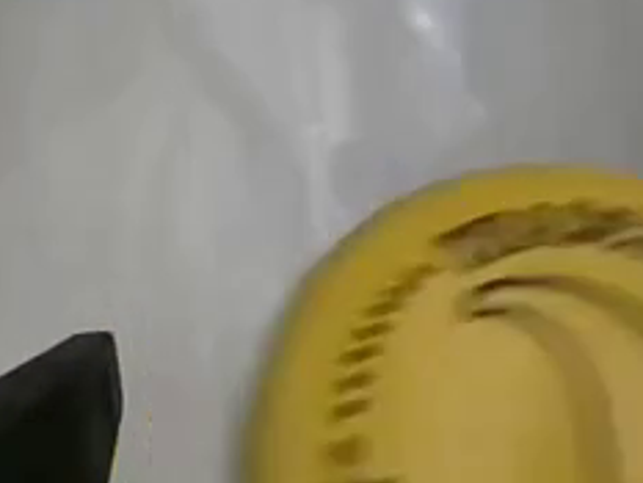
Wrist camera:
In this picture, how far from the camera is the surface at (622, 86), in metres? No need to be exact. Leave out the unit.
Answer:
0.18
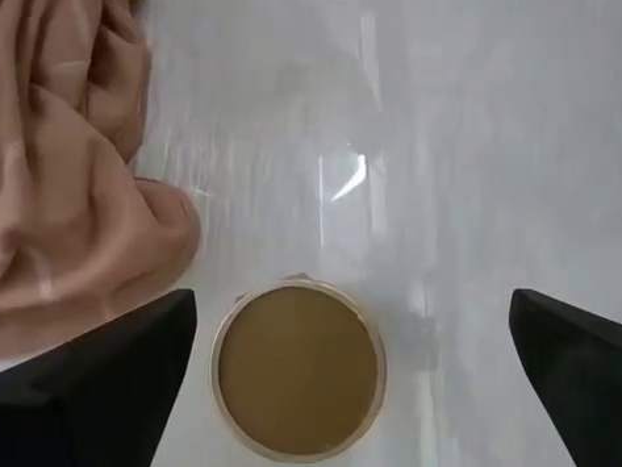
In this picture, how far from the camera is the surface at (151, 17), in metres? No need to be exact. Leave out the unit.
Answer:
0.29
